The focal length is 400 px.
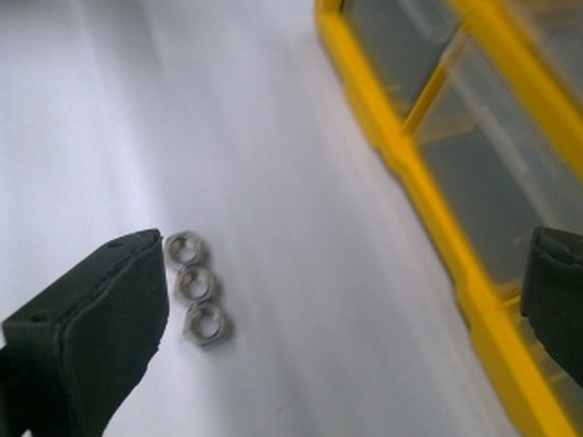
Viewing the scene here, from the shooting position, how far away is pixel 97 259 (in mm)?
79

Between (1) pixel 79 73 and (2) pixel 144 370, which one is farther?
(1) pixel 79 73

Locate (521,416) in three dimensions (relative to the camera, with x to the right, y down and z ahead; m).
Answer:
(0.118, 0.102, 0.197)

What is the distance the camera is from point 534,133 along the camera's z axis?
0.157 m

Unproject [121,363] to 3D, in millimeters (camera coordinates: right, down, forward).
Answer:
(-31, 26, 73)

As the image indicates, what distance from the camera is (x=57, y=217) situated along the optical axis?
0.743 ft

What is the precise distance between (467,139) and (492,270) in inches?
2.85

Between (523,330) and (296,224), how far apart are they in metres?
0.137

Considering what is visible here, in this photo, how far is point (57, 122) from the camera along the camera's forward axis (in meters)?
0.254

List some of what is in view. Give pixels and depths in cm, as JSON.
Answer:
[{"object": "nuts", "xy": [195, 288], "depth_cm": 21.7}]

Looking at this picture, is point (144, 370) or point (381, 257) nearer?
point (144, 370)

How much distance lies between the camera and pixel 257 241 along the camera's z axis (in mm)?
236

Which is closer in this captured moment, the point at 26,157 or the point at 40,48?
the point at 26,157

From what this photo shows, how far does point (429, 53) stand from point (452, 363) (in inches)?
6.86

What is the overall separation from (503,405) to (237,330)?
149mm

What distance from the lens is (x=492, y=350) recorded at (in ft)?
0.676

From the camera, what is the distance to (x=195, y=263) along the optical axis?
0.720ft

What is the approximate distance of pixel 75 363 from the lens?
2.42 inches
